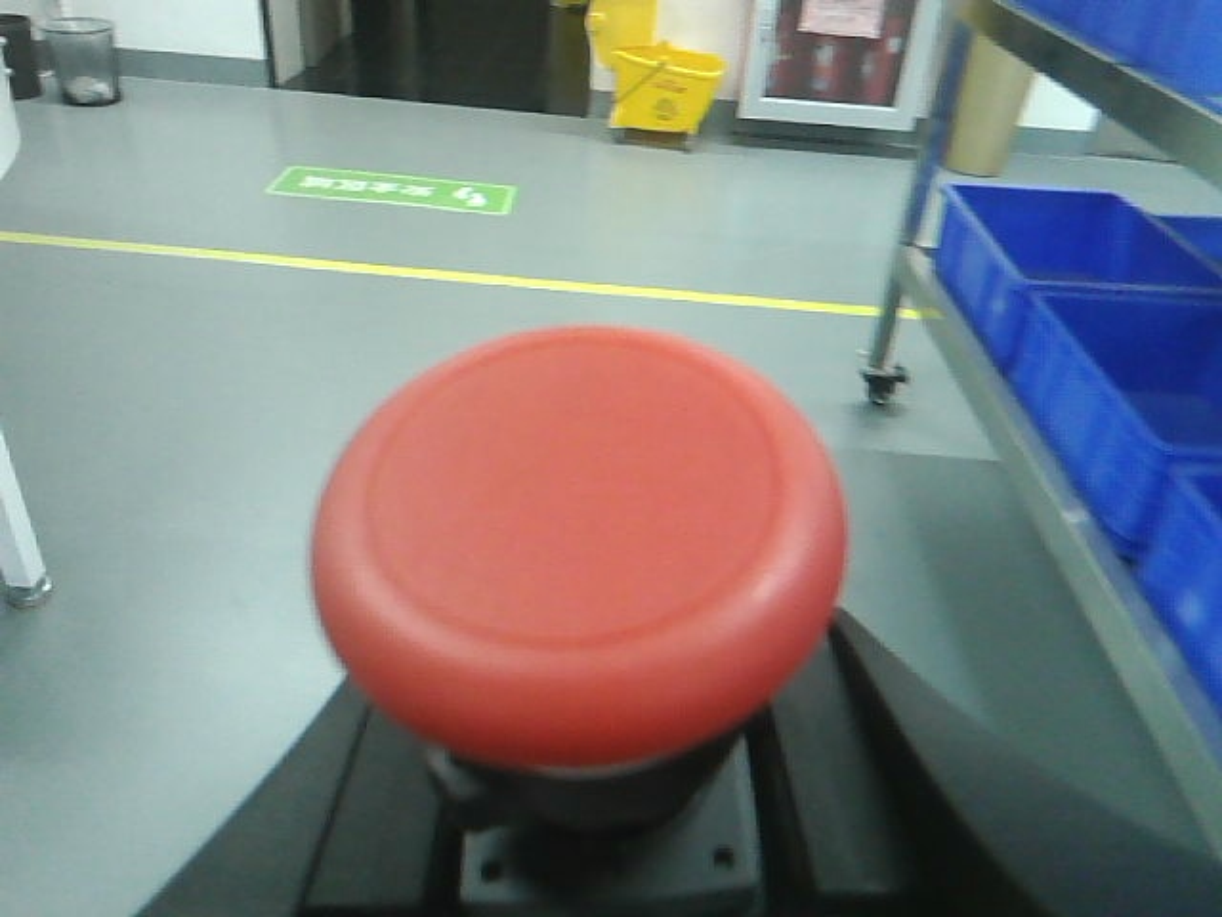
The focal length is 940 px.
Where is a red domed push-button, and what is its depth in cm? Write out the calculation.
Position in the image: (577, 545)
Edges: (311, 571), (846, 522)
Size in pixels = sqrt((846 - 311)^2 + (571 - 522)^2) = 537 px
True size ≈ 4.3 cm
Distance from the camera = focal length * true size / size in pixels = 940 * 4.3 / 537 = 7.5 cm
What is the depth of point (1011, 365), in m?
1.498
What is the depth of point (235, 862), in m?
0.075
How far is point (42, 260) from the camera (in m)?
2.510
